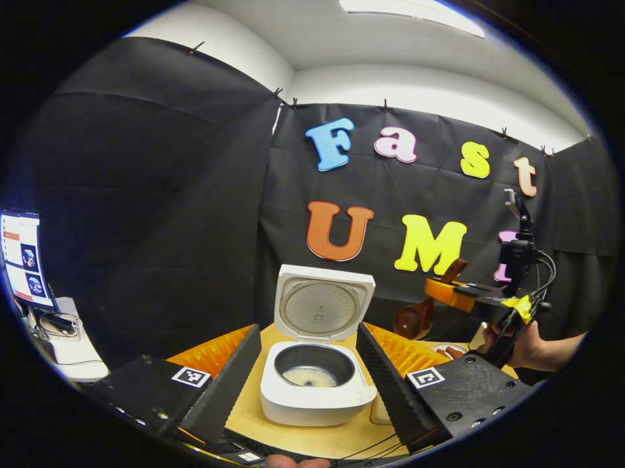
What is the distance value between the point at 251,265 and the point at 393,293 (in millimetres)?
773

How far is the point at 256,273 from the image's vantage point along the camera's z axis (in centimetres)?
114.9

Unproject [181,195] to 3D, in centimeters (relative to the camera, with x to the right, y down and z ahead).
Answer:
(-54.2, -18.3, 72.2)

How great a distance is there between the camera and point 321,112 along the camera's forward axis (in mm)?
1111

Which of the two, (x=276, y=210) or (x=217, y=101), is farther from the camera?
(x=276, y=210)

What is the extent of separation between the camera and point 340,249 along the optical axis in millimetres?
1048

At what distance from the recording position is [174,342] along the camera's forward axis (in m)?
0.69

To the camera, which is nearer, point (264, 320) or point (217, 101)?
point (217, 101)

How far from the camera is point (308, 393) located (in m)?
0.29

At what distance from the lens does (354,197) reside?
1.06m

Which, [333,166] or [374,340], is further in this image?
[333,166]

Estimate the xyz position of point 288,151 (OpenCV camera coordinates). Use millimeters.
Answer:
(-145, -552, 1135)

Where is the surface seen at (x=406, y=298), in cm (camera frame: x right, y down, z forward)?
(47.3, 36.9, 92.4)

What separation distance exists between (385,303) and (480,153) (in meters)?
1.12

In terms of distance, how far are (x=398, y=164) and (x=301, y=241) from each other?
71.2cm

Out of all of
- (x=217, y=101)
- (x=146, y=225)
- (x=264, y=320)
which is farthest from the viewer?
(x=264, y=320)

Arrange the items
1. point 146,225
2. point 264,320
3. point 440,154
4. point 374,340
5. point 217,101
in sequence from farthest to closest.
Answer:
point 264,320
point 440,154
point 217,101
point 146,225
point 374,340

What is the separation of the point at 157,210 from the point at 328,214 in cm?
81.7

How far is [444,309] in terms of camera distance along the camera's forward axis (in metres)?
0.85

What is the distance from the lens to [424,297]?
89.9 centimetres

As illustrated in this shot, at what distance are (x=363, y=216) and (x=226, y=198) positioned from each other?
2.257ft

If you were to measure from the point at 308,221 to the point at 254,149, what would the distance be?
549mm

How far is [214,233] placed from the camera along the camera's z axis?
896 millimetres
